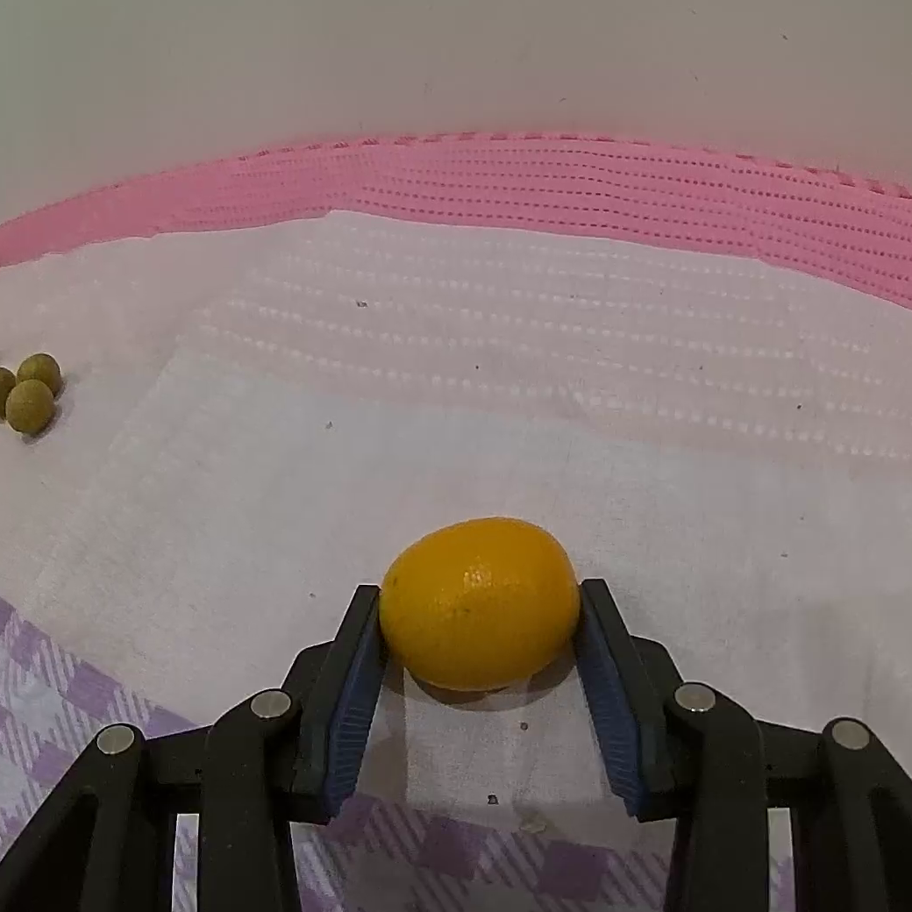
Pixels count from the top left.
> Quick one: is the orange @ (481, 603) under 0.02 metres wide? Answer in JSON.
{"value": false}
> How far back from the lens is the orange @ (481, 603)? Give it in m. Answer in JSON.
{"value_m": 0.098}
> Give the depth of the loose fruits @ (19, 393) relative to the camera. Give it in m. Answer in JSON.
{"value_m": 0.167}
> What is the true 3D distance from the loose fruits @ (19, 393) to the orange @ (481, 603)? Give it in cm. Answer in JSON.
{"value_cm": 21.4}
